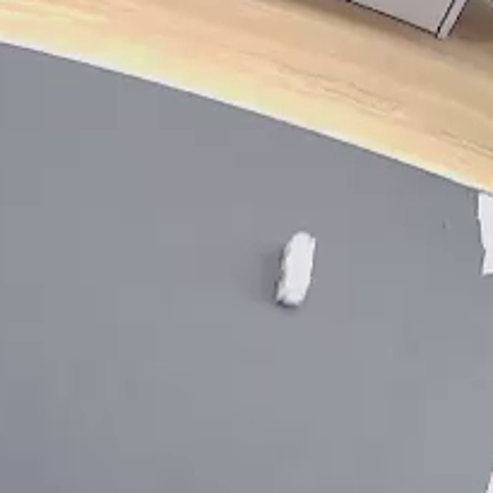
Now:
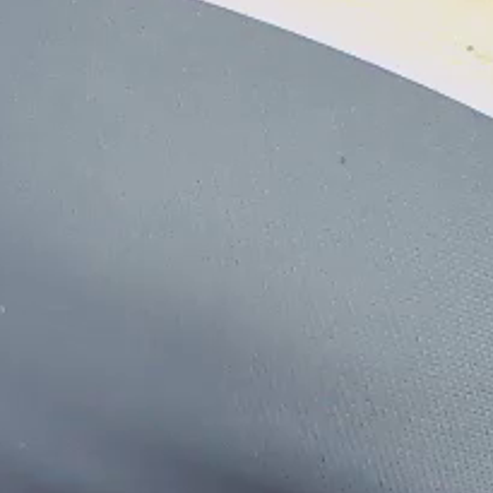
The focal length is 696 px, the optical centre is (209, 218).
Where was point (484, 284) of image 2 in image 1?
[350, 181]
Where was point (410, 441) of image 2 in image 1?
[336, 219]
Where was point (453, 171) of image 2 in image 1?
[338, 155]
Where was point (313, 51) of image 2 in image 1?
[300, 129]
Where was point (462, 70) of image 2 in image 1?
[339, 131]
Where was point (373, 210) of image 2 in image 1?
[318, 165]
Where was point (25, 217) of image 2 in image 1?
[231, 168]
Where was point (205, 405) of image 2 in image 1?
[282, 210]
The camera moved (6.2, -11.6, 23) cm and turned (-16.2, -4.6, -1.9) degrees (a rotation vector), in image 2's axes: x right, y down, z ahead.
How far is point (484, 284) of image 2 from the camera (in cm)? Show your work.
Same point in image 1: (350, 181)
Lens distortion: too large to triangulate
Depth by eye ≈ 8.1 cm
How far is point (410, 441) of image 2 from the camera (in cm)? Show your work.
Same point in image 1: (336, 219)
Lens distortion: too large to triangulate
Depth by eye ≈ 7.9 cm
